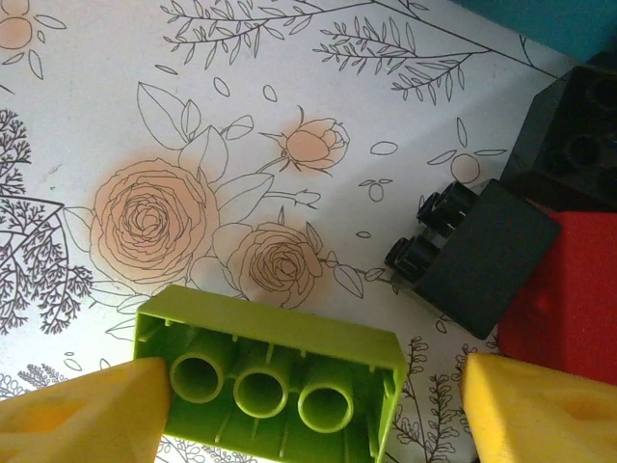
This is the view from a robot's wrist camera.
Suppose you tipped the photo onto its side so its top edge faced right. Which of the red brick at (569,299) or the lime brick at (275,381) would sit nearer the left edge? The lime brick.
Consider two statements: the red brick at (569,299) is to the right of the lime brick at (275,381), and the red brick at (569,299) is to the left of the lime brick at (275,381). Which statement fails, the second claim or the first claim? The second claim.
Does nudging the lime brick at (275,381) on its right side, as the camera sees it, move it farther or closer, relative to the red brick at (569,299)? Farther.
